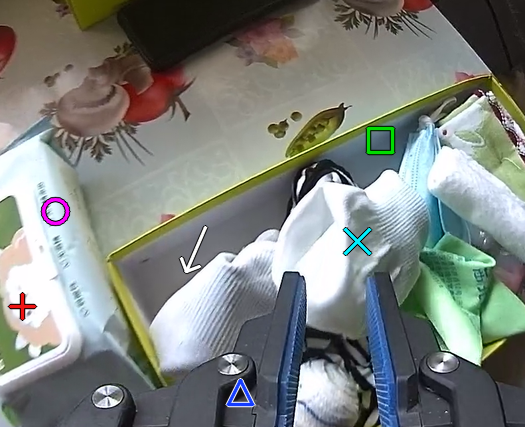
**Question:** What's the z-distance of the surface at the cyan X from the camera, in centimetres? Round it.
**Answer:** 18 centimetres

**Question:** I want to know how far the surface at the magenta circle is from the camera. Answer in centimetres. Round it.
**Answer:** 19 centimetres

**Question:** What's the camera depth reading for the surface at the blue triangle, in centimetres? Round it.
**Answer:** 8 centimetres

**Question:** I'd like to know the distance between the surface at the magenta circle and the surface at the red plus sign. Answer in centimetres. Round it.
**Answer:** 5 centimetres

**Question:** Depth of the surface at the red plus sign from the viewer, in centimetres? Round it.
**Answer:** 17 centimetres

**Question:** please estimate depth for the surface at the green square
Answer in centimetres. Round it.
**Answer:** 25 centimetres

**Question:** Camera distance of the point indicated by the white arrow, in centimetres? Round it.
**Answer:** 24 centimetres

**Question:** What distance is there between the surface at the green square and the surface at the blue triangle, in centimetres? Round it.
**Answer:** 21 centimetres

